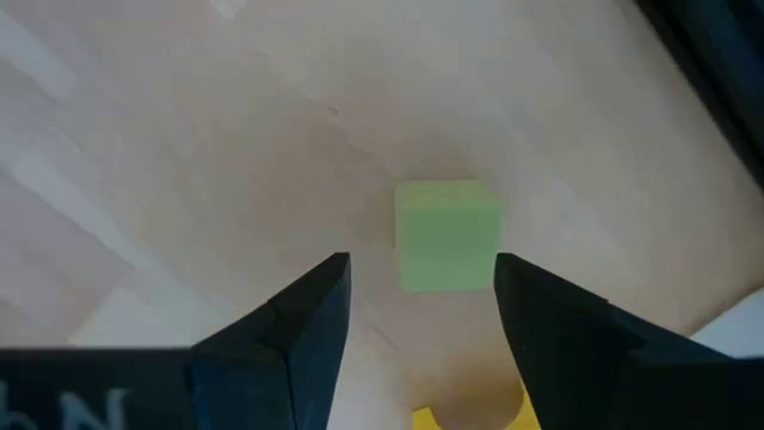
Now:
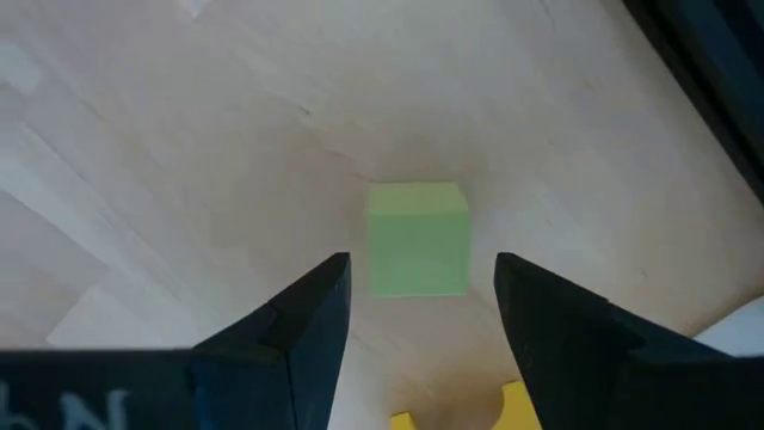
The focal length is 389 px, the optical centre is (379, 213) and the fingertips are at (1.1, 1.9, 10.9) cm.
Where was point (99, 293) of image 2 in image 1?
[122, 292]
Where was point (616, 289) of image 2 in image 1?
[627, 283]
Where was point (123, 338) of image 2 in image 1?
[146, 338]
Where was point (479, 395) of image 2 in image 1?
[499, 389]
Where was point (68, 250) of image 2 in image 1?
[93, 249]
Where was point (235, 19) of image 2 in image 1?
[263, 19]
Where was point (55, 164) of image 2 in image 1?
[79, 161]
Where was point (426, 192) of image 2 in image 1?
[452, 188]
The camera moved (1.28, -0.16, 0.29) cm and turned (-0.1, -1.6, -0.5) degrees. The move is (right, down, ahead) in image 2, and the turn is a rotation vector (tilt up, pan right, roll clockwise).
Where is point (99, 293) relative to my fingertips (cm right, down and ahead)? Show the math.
Same point in image 1: (122, 292)
Lens distortion: small
With the camera's turn undone = (122, 292) rotated by (0.1, 1.6, 0.5) degrees = (137, 288)
Disparity in x = 137 − 99 = 38 px
Pixels from centre = 137 − 379 = -242 px
Depth = (focal length × move right − pixels from centre × move ahead) / disparity = (389 × 1.28 − (-242) × 0.29) / 38 = (497.92 − (-70.18)) / 38 = 568.1 / 38 = 15.0 cm
Right of the camera ≈ -11.0 cm
Down from the camera ≈ 3.1 cm
Offset = (right, down, depth) − fingertips = (-11.0, 3.1, 15.0) − (1.1, 1.9, 10.9) = (-12.1, 1.2, 4.1) cm
Between the fingers? no
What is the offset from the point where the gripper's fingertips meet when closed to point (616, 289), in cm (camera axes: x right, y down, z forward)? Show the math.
Same point in image 1: (627, 283)
Lens distortion: small
With the camera's turn undone = (627, 283) rotated by (0.1, 1.6, 0.5) degrees = (642, 286)
Disparity in x = 642 − 616 = 26 px
Pixels from centre = 642 − 379 = 263 px
Depth = (focal length × move right − pixels from centre × move ahead) / disparity = (389 × 1.28 − 263 × 0.29) / 26 = (497.92 − 76.27) / 26 = 421.65 / 26 = 16.2 cm
Right of the camera = (x − centre x) × depth / focal length = (616 − 379) × 16.2 / 389 = 9.9 cm
Down from the camera = (y − centre y) × depth / focal length = (289 − 213) × 16.2 / 389 = 3.2 cm
Offset = (right, down, depth) − fingertips = (9.9, 3.2, 16.2) − (1.1, 1.9, 10.9) = (8.8, 1.3, 5.3) cm
Between the fingers? no
